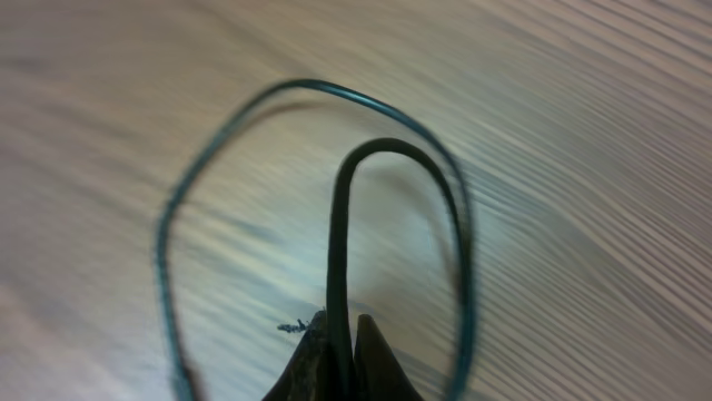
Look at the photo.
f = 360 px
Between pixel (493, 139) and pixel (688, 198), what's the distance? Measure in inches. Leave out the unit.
4.2

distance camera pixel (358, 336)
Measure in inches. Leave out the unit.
3.1

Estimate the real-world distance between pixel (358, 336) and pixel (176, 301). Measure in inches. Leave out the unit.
6.6

